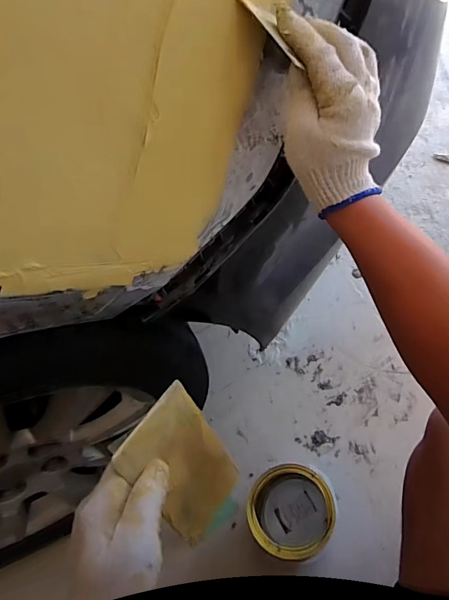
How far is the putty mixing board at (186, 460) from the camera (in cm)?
40.8
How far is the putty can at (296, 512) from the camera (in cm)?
80.4
